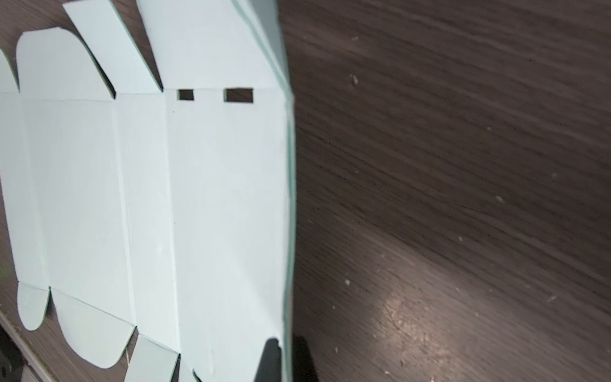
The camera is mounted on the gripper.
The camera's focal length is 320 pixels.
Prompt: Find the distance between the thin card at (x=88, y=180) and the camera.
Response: Roughly 18.7 cm

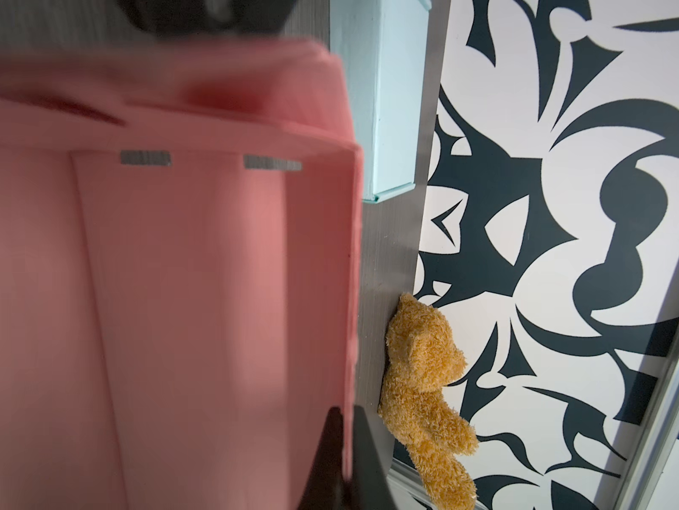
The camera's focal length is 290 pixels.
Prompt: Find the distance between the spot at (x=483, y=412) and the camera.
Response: Roughly 59.8 cm

